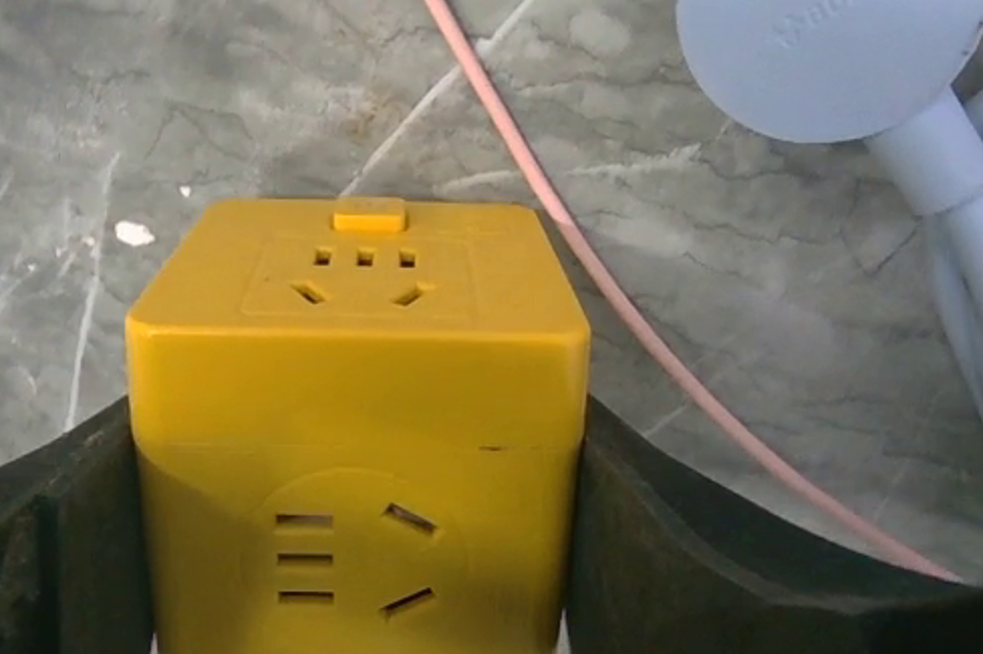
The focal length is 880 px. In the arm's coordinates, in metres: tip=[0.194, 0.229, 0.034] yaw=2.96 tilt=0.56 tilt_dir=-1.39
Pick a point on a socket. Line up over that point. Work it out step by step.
Socket: at (361, 331)
Going straight down, the gripper lands at: (365, 395)
Gap right in the image: about 0.010 m
Gap up in the image: about 0.028 m
Image right, in the arm's axes = (cos(yaw), sin(yaw)) = (cos(2.96), sin(2.96)) = (-0.984, 0.181)
Image up, in the arm's axes = (-sin(yaw), cos(yaw)) = (-0.181, -0.984)
Move = gap right * image right + gap up * image up = 0.010 * (-0.984, 0.181) + 0.028 * (-0.181, -0.984) = (-0.015, -0.026) m
Goal = tip + move = (0.194, 0.229) + (-0.015, -0.026) = (0.179, 0.203) m
Distance to move = sqrt((-0.015)^2 + (-0.026)^2) = 0.030 m
Already lined up (within 0.02 m)? 0.030 >= 0.02, so no
